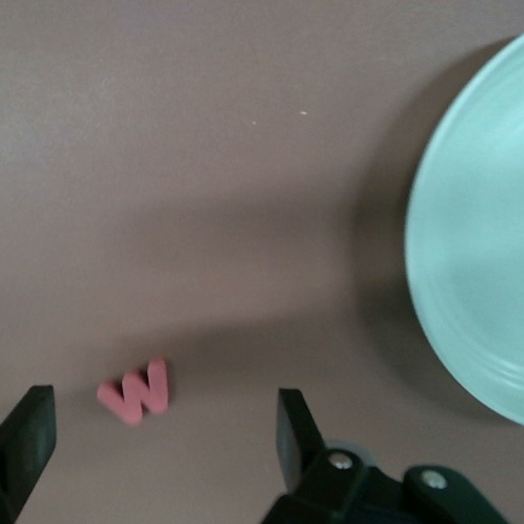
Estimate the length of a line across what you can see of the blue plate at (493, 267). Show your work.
Real size ≈ 15.4 cm
Edge pixels: (494, 58), (494, 409)
Size in the image = 409 − 58 = 351 px
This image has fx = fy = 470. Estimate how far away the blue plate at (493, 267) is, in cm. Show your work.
Depth = focal length × real size ÷ size in the image = 470 × 15.4 ÷ 351 = 20.6 cm
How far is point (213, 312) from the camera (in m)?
0.232
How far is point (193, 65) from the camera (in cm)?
21.4
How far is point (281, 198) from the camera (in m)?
0.224
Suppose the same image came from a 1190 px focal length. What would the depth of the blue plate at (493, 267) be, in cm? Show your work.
Depth = focal length × real size ÷ size in the image = 1190 × 15.4 ÷ 351 = 52.2 cm
